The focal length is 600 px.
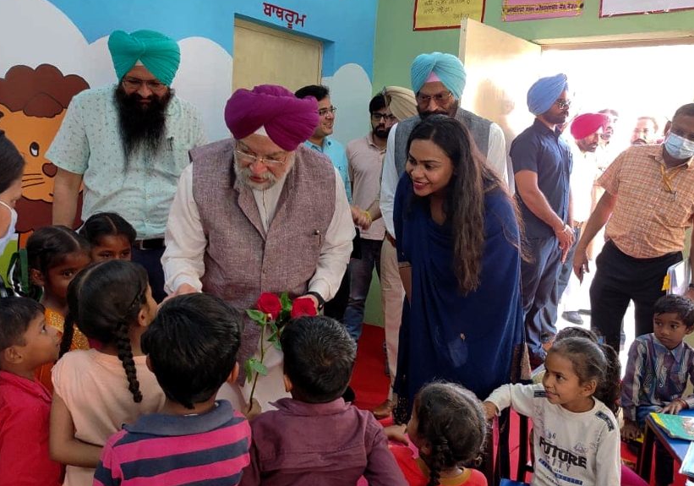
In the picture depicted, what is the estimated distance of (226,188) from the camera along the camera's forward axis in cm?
192

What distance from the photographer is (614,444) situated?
5.95 ft

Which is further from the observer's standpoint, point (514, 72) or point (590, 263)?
point (590, 263)

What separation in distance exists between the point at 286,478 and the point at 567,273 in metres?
3.45

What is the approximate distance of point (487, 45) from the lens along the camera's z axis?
405cm

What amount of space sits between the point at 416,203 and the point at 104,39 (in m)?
2.11

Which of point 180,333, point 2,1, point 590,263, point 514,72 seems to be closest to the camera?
point 180,333

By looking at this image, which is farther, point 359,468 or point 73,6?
point 73,6

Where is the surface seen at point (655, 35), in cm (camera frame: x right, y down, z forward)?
(210, -141, 402)

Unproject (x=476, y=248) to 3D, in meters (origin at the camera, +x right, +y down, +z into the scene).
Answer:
(0.44, 0.02, 2.03)

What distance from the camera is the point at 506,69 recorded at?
4.24 m

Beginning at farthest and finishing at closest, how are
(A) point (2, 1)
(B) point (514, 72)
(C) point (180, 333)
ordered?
(B) point (514, 72) > (A) point (2, 1) > (C) point (180, 333)

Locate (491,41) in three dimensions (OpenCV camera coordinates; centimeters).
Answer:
(100, -139, 409)

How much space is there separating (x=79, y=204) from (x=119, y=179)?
75 cm

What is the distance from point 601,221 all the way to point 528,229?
0.41 metres

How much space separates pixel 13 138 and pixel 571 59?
156 inches

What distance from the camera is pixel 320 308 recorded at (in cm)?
201

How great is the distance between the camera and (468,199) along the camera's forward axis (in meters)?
2.02

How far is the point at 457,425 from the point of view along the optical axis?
148 cm

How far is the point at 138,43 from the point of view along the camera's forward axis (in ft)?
8.25

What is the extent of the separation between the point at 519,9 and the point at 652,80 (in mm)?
1294

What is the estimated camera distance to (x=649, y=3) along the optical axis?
394cm

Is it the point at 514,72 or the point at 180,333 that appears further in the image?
the point at 514,72
